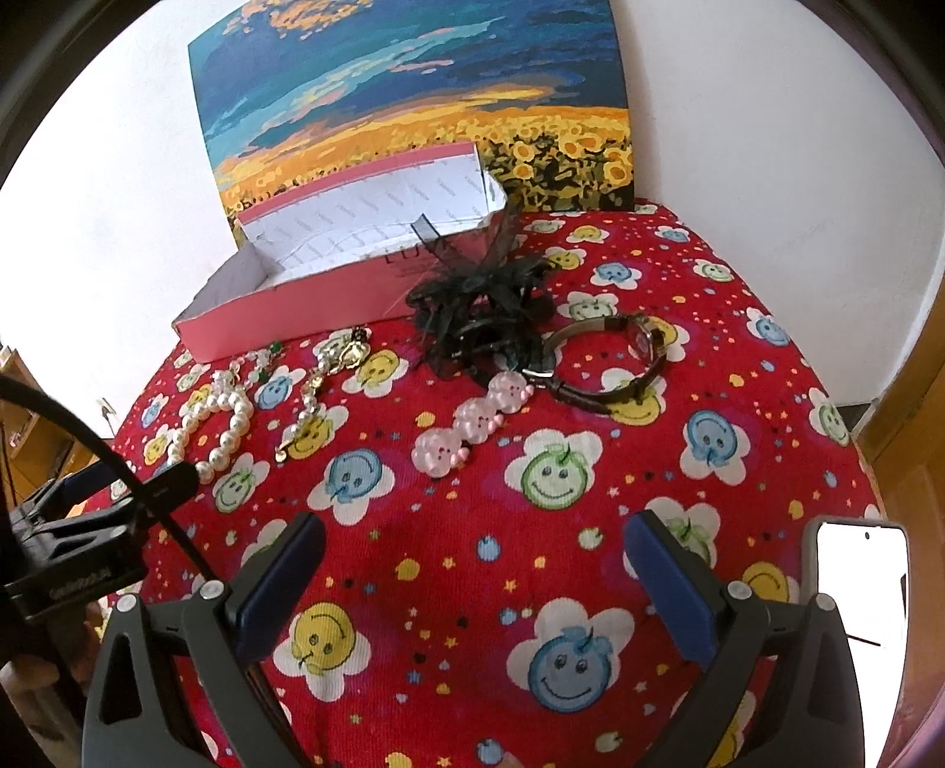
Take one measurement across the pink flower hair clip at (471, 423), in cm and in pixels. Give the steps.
Physical span: about 1.8 cm
Edges: (458, 406), (485, 440)
Apparent span = sqrt((485 - 458)^2 + (440 - 406)^2) = 43 px
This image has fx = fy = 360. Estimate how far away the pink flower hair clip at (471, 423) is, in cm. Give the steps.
Depth = focal length * physical span / apparent span = 360 * 1.8 / 43 = 15.1 cm
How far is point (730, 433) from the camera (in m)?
0.13
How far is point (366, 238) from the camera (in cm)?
34.3
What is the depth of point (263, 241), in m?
0.33
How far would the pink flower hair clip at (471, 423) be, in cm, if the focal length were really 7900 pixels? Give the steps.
Depth = focal length * physical span / apparent span = 7900 * 1.8 / 43 = 330.7 cm
